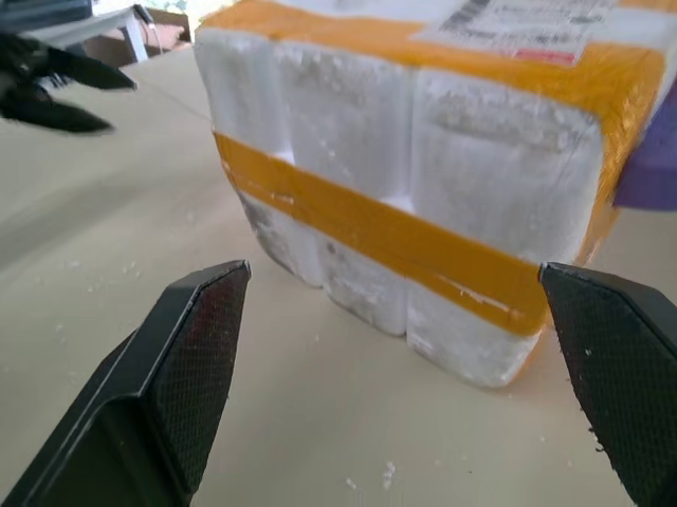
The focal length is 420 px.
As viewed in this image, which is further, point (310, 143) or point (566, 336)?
point (310, 143)

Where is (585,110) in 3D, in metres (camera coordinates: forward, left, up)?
(0.114, -0.070, 0.040)

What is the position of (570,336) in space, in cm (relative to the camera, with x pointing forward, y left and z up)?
(8.7, -5.0, -1.8)

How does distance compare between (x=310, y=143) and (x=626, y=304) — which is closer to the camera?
(x=626, y=304)

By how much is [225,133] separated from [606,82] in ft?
0.704

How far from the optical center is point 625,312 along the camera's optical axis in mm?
71

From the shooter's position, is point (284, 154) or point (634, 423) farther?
point (284, 154)

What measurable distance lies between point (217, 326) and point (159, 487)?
28 millimetres

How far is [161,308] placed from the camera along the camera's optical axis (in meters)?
0.071

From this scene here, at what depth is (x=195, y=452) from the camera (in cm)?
6.9

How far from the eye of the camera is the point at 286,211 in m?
0.282

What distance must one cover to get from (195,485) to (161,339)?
0.084ft

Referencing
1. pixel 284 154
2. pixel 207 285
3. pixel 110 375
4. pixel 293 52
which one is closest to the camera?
pixel 110 375

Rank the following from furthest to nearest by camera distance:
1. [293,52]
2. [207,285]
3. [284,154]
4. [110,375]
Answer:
[284,154], [293,52], [207,285], [110,375]

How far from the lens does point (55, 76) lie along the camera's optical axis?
16.03 inches

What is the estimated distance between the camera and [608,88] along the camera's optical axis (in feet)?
0.379

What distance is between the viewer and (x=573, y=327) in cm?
8.6

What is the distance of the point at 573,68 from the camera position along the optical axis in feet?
0.402

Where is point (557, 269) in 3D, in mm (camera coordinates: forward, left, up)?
(94, -51, -4)

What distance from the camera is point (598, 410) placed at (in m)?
0.077

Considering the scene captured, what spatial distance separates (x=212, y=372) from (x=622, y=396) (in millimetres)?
73
